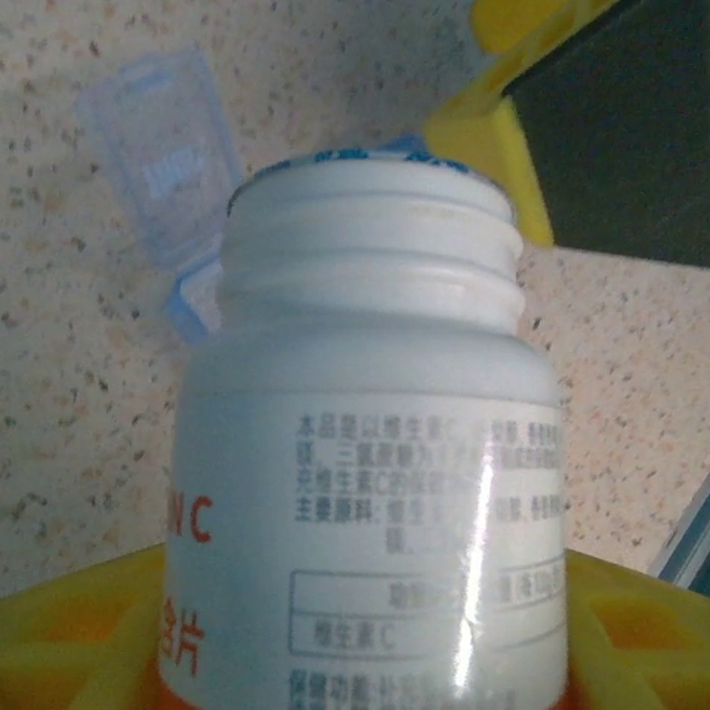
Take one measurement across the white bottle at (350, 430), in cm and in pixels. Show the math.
Actual span: about 4.1 cm
Edges: (176, 430), (559, 430)
Span in pixels = 559 - 176 = 383 px
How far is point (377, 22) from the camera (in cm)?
19.0
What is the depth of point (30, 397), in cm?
13.0
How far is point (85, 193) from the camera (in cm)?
14.2
